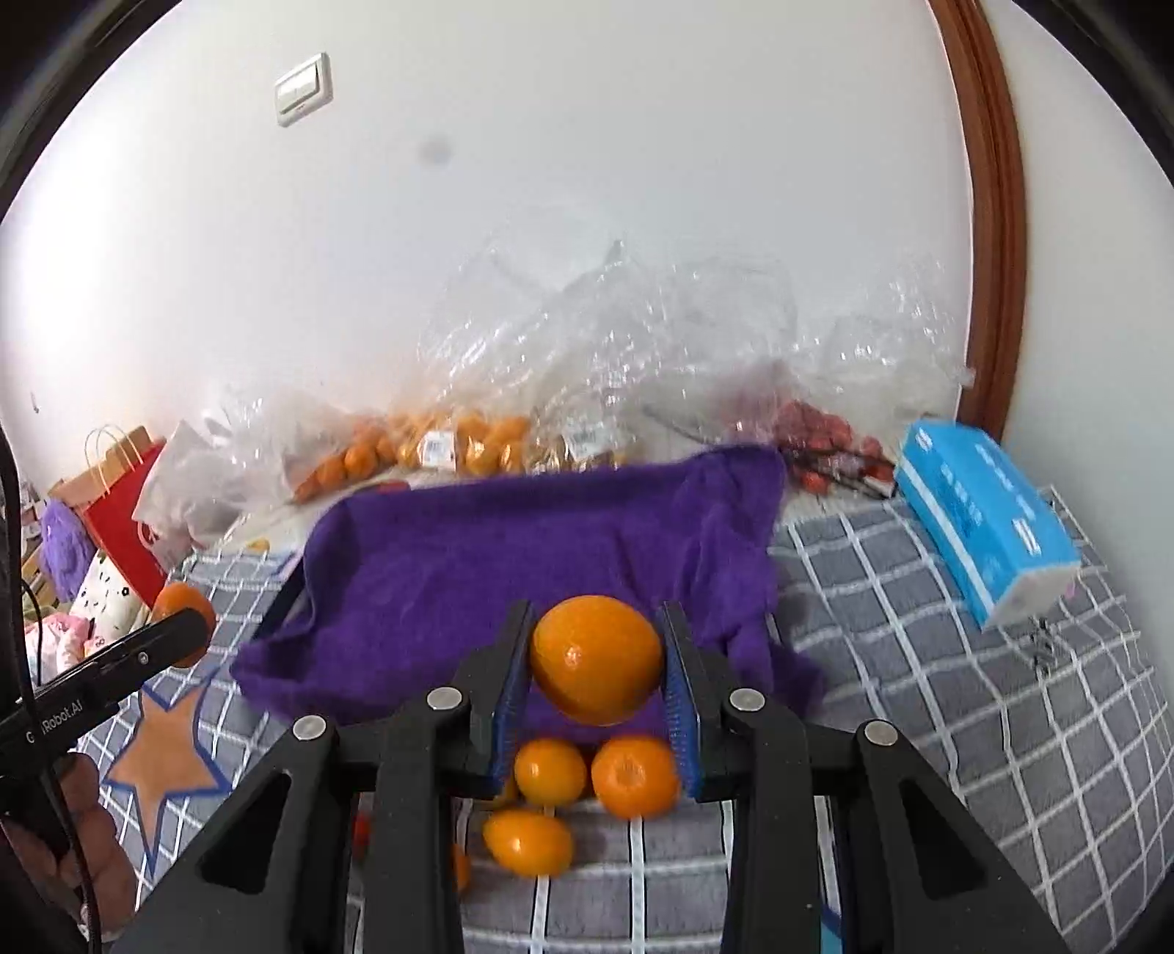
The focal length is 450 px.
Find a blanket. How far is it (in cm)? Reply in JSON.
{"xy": [954, 705], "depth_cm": 16.5}
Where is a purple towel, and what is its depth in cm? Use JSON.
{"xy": [514, 544], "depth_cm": 34.1}
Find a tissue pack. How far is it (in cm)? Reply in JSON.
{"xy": [984, 514], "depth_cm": 20.0}
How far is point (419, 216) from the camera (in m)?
0.399
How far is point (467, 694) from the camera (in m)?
0.077
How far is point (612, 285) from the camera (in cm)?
39.9
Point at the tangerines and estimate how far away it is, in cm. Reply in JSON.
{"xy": [596, 665], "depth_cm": 9.5}
